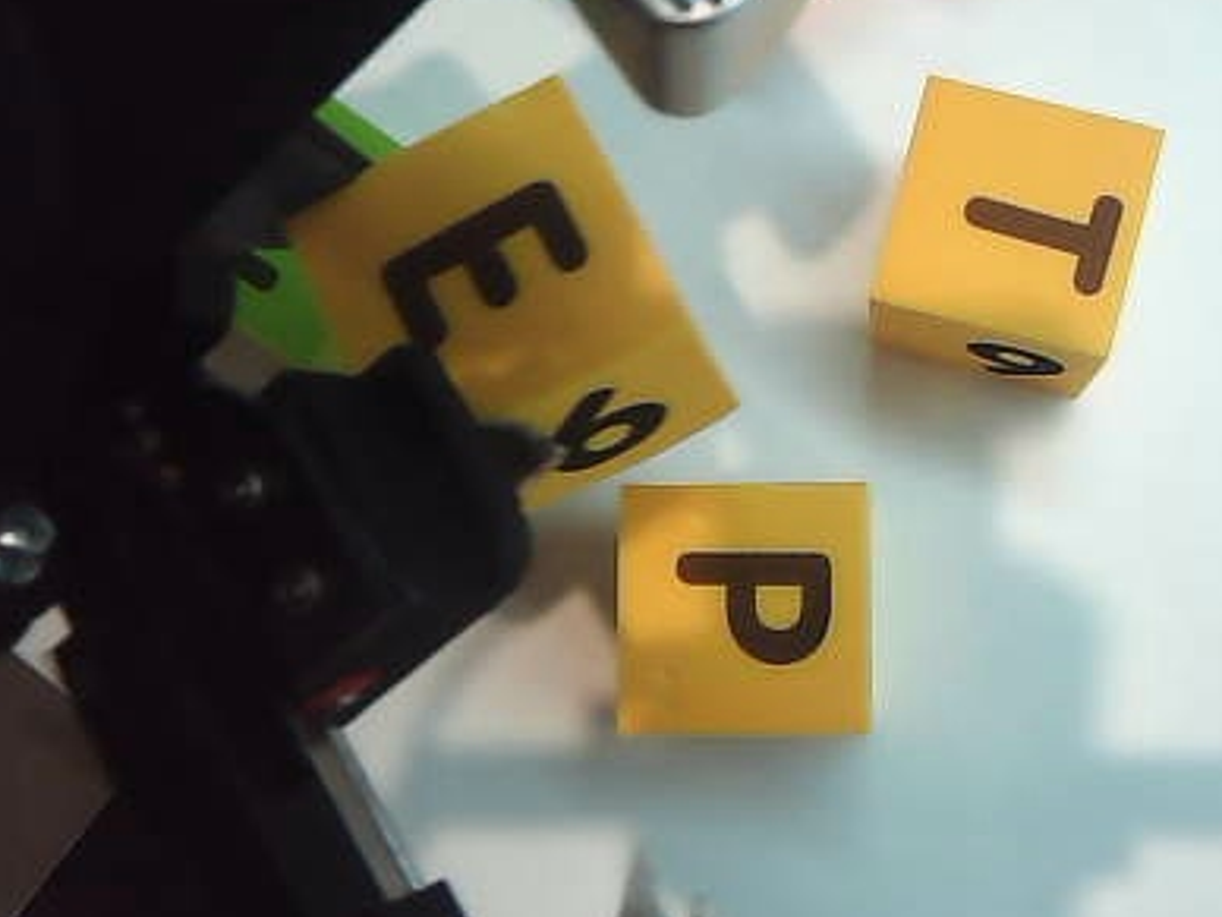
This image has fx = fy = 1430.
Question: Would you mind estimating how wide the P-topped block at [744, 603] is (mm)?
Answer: 50 mm.

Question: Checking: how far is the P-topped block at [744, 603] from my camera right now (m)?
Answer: 0.285 m.

